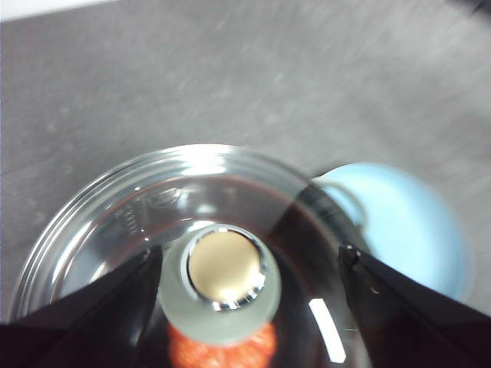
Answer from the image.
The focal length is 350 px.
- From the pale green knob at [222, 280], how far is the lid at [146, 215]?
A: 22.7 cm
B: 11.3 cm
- B
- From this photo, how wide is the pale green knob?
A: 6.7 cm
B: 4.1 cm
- B
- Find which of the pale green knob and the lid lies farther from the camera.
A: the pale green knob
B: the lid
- B
